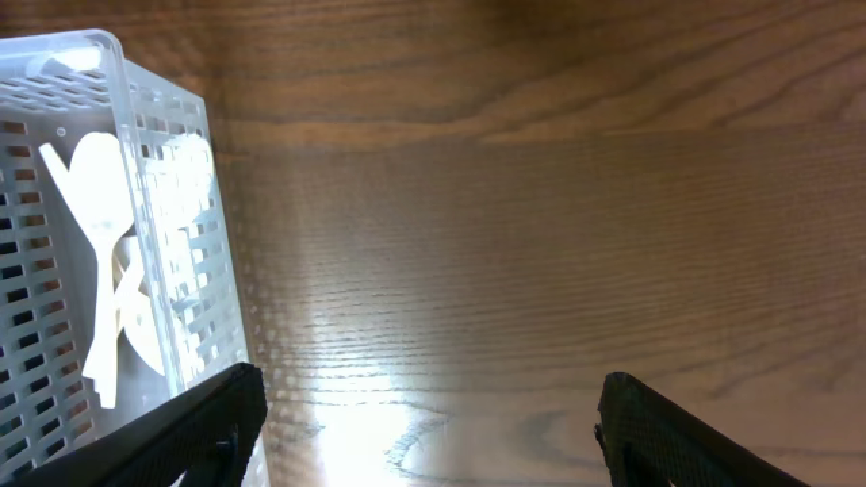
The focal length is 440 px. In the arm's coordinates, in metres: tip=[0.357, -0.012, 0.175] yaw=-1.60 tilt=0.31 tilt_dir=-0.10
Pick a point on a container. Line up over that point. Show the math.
Container: at (76, 92)
Spot straight below the gripper: (423, 263)
Gap right in the image: about -0.181 m
Gap up in the image: about 0.096 m
Image right, in the arm's axes = (cos(yaw), sin(yaw)) = (cos(-1.60), sin(-1.60)) = (-0.029, -1.000)
Image up, in the arm's axes = (-sin(yaw), cos(yaw)) = (1.000, -0.029)
Move = gap right * image right + gap up * image up = -0.181 * (-0.029, -1.000) + 0.096 * (1.000, -0.029) = (0.101, 0.178) m
Target = tip + move = (0.357, -0.012) + (0.101, 0.178) = (0.458, 0.166) m
Length of the move = sqrt(0.101^2 + 0.178^2) = 0.205 m
Lined up already (within 0.02 m)? 0.205 >= 0.02, so no
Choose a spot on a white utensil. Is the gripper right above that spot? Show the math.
White utensil: at (91, 184)
Spot straight below the gripper: (423, 263)
Gap right in the image: about -0.192 m
Gap up in the image: about 0.048 m
Image right, in the arm's axes = (cos(yaw), sin(yaw)) = (cos(-1.60), sin(-1.60)) = (-0.029, -1.000)
Image up, in the arm's axes = (-sin(yaw), cos(yaw)) = (1.000, -0.029)
Move = gap right * image right + gap up * image up = -0.192 * (-0.029, -1.000) + 0.048 * (1.000, -0.029) = (0.054, 0.191) m
Target = tip + move = (0.357, -0.012) + (0.054, 0.191) = (0.411, 0.179) m
Length of the move = sqrt(0.054^2 + 0.191^2) = 0.198 m
Lined up (within 0.02 m)? 0.198 >= 0.02, so no
